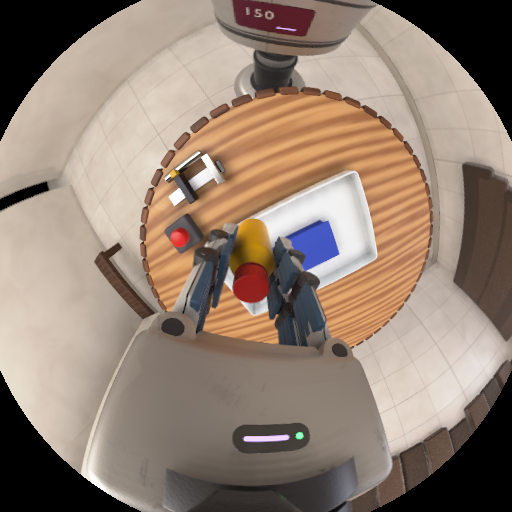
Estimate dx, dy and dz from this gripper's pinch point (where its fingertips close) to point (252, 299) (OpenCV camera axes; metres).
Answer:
(0.001, 0.025, -0.030)

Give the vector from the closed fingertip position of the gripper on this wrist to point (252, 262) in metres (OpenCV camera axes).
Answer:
(0.001, -0.001, -0.025)

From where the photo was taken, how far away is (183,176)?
0.379 metres

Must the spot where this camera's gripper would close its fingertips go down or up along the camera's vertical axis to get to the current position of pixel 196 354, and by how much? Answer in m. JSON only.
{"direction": "down", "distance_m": 0.021}

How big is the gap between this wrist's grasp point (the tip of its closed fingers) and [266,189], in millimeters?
334

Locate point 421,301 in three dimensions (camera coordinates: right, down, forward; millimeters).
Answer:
(1786, 491, 1148)

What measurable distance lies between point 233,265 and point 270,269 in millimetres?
31

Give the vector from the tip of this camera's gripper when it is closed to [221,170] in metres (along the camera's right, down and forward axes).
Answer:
(-0.085, -0.226, 0.242)

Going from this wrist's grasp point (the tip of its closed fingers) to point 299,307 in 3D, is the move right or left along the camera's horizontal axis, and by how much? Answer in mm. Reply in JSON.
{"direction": "right", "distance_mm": 29}

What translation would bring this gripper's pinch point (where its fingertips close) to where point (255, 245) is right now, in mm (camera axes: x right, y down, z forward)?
(3, -14, -12)

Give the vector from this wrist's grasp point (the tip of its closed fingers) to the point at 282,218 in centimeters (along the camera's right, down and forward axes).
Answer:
(7.8, -11.0, 31.1)

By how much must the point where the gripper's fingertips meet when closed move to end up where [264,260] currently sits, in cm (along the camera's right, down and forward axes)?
(1.0, -0.2, -1.5)

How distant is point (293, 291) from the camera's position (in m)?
0.105

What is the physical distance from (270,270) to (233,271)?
31mm

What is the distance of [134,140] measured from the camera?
2.875ft

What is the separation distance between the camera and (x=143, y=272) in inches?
56.64

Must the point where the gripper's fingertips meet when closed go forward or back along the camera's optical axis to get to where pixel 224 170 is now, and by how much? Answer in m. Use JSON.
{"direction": "forward", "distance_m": 0.242}

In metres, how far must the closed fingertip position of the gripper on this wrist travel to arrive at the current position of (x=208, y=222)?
0.361

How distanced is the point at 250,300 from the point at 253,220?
11.0 centimetres

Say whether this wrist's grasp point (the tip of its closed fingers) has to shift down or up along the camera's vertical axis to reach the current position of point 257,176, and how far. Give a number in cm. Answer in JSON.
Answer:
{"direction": "up", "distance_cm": 21.5}
